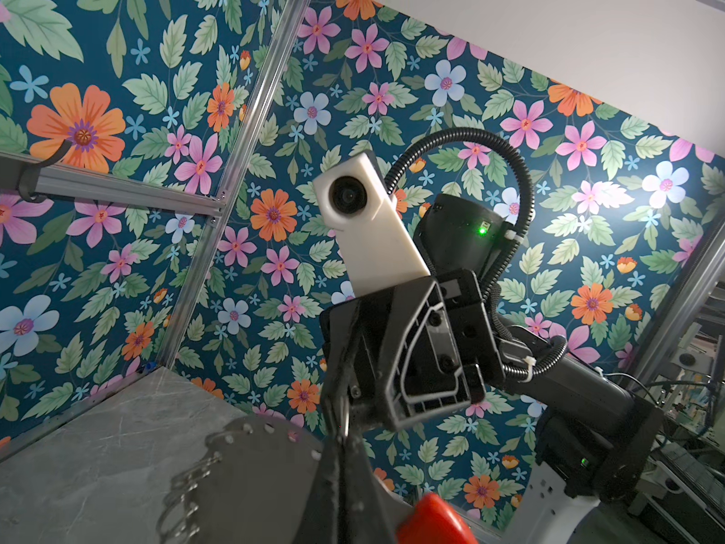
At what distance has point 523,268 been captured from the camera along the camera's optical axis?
71.7 centimetres

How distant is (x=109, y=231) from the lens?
18.60 inches

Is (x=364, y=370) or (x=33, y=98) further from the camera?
(x=33, y=98)

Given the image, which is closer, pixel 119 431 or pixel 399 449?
pixel 119 431

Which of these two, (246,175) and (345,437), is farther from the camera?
(246,175)

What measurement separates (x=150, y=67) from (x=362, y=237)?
45.8 cm

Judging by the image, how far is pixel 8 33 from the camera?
0.889 feet

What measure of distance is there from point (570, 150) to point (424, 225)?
24.13 inches

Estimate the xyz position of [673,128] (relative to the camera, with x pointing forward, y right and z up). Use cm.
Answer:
(67.9, 65.0, 28.1)

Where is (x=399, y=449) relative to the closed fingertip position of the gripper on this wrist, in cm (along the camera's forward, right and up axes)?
(69.3, 9.9, -37.8)

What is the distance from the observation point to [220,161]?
676mm

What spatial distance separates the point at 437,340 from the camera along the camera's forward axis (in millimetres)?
158

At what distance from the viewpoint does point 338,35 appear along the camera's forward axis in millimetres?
694

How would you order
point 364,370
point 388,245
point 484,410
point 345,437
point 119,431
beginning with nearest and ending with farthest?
point 345,437 < point 364,370 < point 388,245 < point 119,431 < point 484,410

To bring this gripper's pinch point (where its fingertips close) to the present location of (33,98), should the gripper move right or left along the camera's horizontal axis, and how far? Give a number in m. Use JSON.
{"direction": "left", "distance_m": 0.348}

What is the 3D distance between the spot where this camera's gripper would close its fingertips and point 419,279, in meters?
0.098

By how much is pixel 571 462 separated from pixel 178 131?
760 mm

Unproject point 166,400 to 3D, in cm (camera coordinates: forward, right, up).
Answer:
(63.8, -42.8, -26.1)

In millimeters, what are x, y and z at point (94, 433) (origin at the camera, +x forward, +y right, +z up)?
(496, -464, -261)

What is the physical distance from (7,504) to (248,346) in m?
0.454

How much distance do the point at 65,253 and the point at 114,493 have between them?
34.5 centimetres

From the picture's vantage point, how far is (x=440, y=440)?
777 millimetres

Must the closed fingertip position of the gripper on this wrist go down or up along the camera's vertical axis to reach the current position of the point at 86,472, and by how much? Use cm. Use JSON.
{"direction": "down", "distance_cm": 23.7}

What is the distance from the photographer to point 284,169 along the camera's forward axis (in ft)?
2.387

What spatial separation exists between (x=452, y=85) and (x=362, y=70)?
0.666ft

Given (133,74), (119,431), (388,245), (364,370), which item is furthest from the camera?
(119,431)

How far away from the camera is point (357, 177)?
17.4cm
